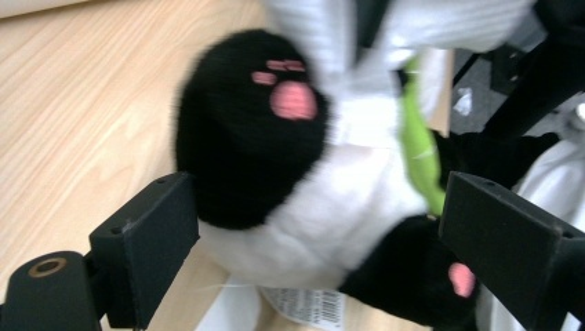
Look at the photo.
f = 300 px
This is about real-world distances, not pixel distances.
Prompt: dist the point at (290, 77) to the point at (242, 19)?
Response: 22.0 cm

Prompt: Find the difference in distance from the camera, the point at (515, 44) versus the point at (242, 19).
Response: 104.1 cm

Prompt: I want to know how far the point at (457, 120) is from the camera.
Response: 112.1 cm

